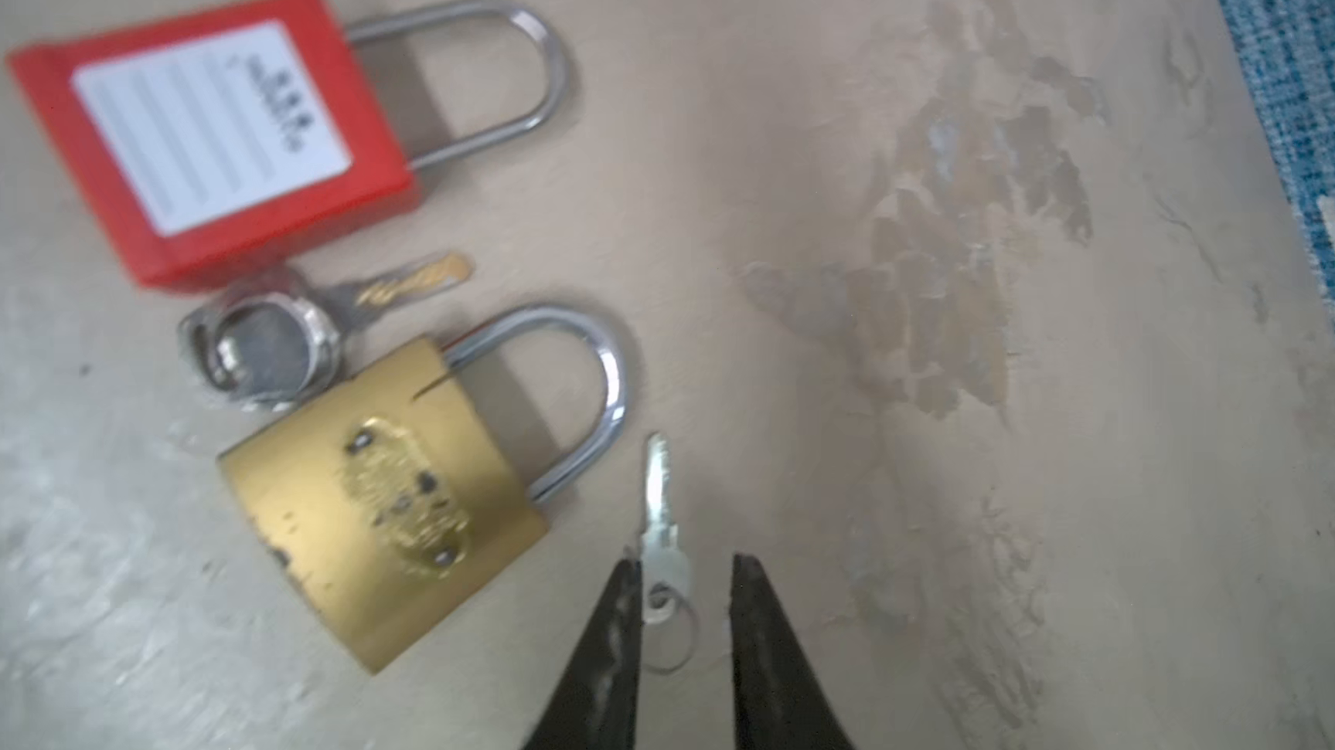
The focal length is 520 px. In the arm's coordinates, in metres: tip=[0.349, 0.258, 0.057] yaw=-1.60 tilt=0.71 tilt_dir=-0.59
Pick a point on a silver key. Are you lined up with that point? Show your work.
Silver key: at (663, 561)
Going straight down, the gripper lands at: (615, 533)
Gap right in the image ≈ 0.013 m
Gap up in the image ≈ -0.009 m
Image right, in the arm's axes = (cos(yaw), sin(yaw)) = (cos(-1.60), sin(-1.60)) = (-0.029, -1.000)
Image up, in the arm's axes = (-sin(yaw), cos(yaw)) = (1.000, -0.029)
Move = gap right × image right + gap up × image up = 0.013 × (-0.029, -1.000) + (-0.009) × (1.000, -0.029) = (-0.009, -0.013) m
Goal = tip + move = (0.349, 0.258) + (-0.009, -0.013) = (0.340, 0.245) m
Length of the move = √((-0.009)² + (-0.013)²) = 0.016 m
Lined up (within 0.02 m)? 0.016 < 0.02, so yes
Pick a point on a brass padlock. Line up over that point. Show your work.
Brass padlock: at (390, 506)
Going straight down, the gripper lands at: (615, 533)
Gap right in the image ≈ -0.049 m
Gap up in the image ≈ 0.015 m
Image right, in the arm's axes = (cos(yaw), sin(yaw)) = (cos(-1.60), sin(-1.60)) = (-0.029, -1.000)
Image up, in the arm's axes = (-sin(yaw), cos(yaw)) = (1.000, -0.029)
Move = gap right × image right + gap up × image up = -0.049 × (-0.029, -1.000) + 0.015 × (1.000, -0.029) = (0.016, 0.049) m
Goal = tip + move = (0.349, 0.258) + (0.016, 0.049) = (0.365, 0.307) m
Length of the move = √(0.016² + 0.049²) = 0.052 m
Lined up before the move (within 0.02 m)? 0.052 ≥ 0.02, so no
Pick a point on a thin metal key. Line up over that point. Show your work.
Thin metal key: at (267, 338)
Going straight down, the gripper lands at: (615, 533)
Gap right in the image ≈ -0.073 m
Gap up in the image ≈ 0.044 m
Image right, in the arm's axes = (cos(yaw), sin(yaw)) = (cos(-1.60), sin(-1.60)) = (-0.029, -1.000)
Image up, in the arm's axes = (-sin(yaw), cos(yaw)) = (1.000, -0.029)
Move = gap right × image right + gap up × image up = -0.073 × (-0.029, -1.000) + 0.044 × (1.000, -0.029) = (0.046, 0.072) m
Goal = tip + move = (0.349, 0.258) + (0.046, 0.072) = (0.395, 0.330) m
Length of the move = √(0.046² + 0.072²) = 0.085 m
Lined up before the move (within 0.02 m)? 0.085 ≥ 0.02, so no
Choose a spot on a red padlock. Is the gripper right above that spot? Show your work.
Red padlock: at (215, 123)
Going straight down, the gripper lands at: (615, 533)
Gap right in the image ≈ -0.078 m
Gap up in the image ≈ 0.077 m
Image right, in the arm's axes = (cos(yaw), sin(yaw)) = (cos(-1.60), sin(-1.60)) = (-0.029, -1.000)
Image up, in the arm's axes = (-sin(yaw), cos(yaw)) = (1.000, -0.029)
Move = gap right × image right + gap up × image up = -0.078 × (-0.029, -1.000) + 0.077 × (1.000, -0.029) = (0.079, 0.076) m
Goal = tip + move = (0.349, 0.258) + (0.079, 0.076) = (0.428, 0.334) m
Length of the move = √(0.079² + 0.076²) = 0.110 m
Lined up (within 0.02 m)? 0.110 ≥ 0.02, so no
